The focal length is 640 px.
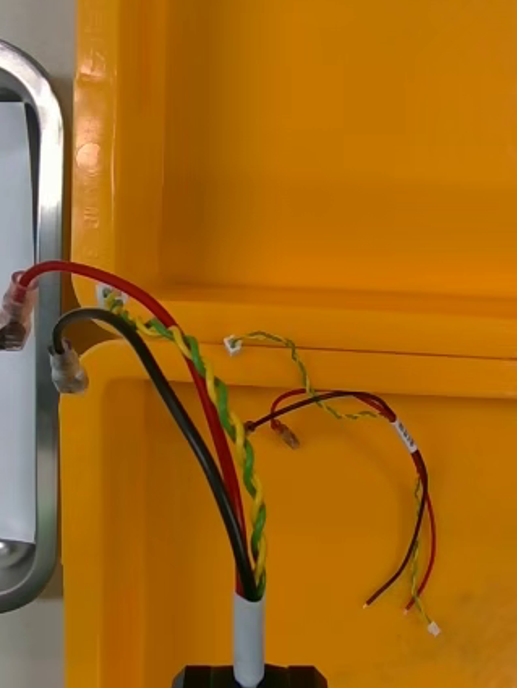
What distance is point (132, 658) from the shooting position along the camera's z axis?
0.316 meters

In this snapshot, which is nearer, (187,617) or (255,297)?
(255,297)

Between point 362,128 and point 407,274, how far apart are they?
68mm

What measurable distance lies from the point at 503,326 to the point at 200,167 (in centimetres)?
15.0

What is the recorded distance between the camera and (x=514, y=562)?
31.0 cm

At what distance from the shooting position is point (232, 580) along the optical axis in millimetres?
318

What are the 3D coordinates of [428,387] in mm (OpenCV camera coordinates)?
(63, 17, 239)

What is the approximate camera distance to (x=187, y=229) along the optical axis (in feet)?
0.980

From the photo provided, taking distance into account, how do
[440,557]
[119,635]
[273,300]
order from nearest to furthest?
1. [273,300]
2. [119,635]
3. [440,557]

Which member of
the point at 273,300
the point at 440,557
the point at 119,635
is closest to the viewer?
the point at 273,300

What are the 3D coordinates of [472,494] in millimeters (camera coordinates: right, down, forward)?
(104, 73, 307)

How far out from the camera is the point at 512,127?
0.287 m

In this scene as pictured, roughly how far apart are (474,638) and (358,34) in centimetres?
29.3

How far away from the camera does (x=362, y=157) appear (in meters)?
0.291

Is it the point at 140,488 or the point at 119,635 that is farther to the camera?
the point at 140,488

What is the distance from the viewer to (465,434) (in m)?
0.304

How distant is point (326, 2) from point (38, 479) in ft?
0.826

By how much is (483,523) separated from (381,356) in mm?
126

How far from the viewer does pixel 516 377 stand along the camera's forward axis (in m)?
0.237

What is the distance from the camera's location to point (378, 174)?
29.2cm

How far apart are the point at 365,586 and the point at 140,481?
124 millimetres

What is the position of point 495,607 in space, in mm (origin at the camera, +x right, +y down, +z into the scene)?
(118, 132, 313)
